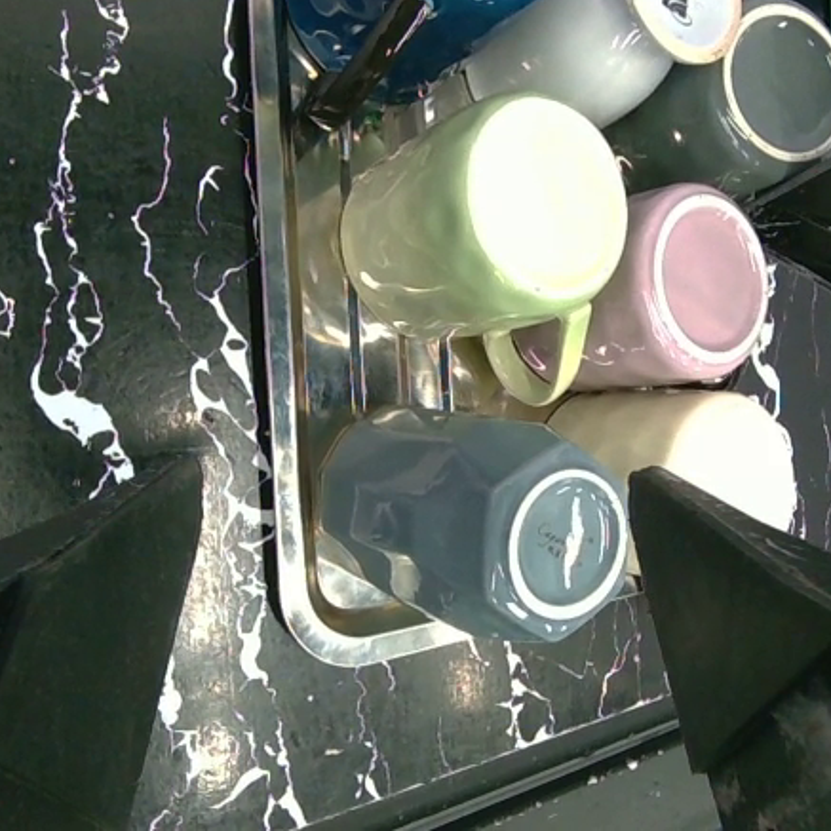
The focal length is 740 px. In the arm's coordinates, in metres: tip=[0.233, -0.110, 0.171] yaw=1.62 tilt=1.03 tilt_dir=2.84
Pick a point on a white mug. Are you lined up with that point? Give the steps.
White mug: pixel (639, 2)
Where the gripper would land if lowered vertically: (216, 454)
Offset right in the picture: about 0.128 m
Offset up in the picture: about 0.173 m
Picture right, in the arm's axes = (cos(yaw), sin(yaw)) = (cos(1.62), sin(1.62)) = (-0.049, 0.999)
Picture up, in the arm's axes = (-sin(yaw), cos(yaw)) = (-0.999, -0.049)
Move = offset right * picture right + offset up * picture up = 0.128 * (-0.049, 0.999) + 0.173 * (-0.999, -0.049) = (-0.179, 0.119) m
New position = tip + move = (0.233, -0.110) + (-0.179, 0.119) = (0.054, 0.009) m
Length of the move = sqrt((-0.179)^2 + 0.119^2) = 0.215 m
Lined up (within 0.02 m)? 0.215 >= 0.02, so no
